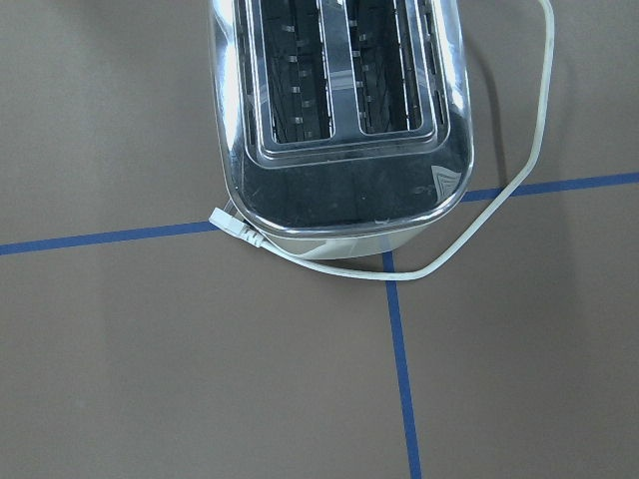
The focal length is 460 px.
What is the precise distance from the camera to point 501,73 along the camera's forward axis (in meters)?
0.47

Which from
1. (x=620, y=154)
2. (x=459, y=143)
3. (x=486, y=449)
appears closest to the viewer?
(x=459, y=143)

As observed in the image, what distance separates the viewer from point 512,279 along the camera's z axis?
442 mm

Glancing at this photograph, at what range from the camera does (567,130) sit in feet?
1.50

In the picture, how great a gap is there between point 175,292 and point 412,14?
1.051 feet

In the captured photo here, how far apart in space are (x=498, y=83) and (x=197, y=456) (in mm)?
467

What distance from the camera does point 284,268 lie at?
1.476 feet

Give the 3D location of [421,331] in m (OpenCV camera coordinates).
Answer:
(0.097, 0.086, 0.439)

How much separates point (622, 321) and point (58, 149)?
57.8cm

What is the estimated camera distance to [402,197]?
26.8 centimetres

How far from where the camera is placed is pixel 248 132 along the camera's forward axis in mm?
275

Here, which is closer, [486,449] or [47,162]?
[486,449]

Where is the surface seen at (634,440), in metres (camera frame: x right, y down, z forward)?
(0.287, 0.182, 0.420)

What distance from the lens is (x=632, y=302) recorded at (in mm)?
435

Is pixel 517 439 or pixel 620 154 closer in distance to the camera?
pixel 517 439

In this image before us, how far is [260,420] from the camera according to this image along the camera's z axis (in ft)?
1.42

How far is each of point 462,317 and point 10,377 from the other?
0.44 meters

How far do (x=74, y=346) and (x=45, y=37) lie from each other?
0.33 m

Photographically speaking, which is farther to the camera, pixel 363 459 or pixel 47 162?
pixel 47 162

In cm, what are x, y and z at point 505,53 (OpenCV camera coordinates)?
(18.9, -19.1, 47.0)

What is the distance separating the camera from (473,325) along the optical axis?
43.8 cm

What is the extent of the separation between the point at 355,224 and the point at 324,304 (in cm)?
19.0

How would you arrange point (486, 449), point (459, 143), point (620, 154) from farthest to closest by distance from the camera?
point (620, 154) → point (486, 449) → point (459, 143)
